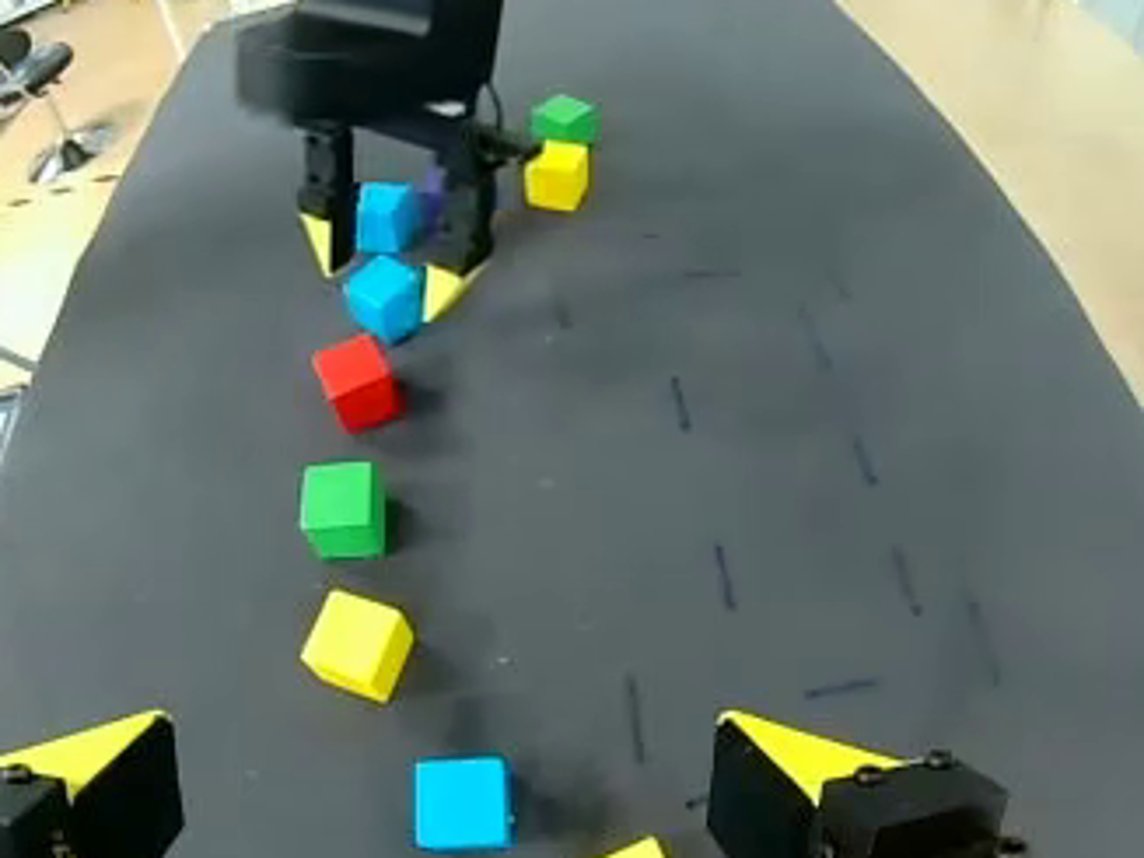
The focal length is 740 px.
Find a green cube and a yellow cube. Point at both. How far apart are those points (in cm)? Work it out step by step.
Green cube: at (344, 492), depth ≈ 30.3 cm
Yellow cube: at (358, 646), depth ≈ 26.5 cm
Gap in the image plane ≈ 5.7 cm
Depth gap = 30.3 − 26.5 = 3.8 cm
Total distance = √(gap in the image plane² + depth gap²) = √(5.7² + 3.8²) = 6.9 cm
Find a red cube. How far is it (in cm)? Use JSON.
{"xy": [351, 369], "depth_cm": 34.0}
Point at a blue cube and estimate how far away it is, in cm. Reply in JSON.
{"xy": [460, 789], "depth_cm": 23.2}
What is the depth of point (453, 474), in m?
0.338
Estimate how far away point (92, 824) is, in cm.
7.8
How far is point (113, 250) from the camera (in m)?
0.475
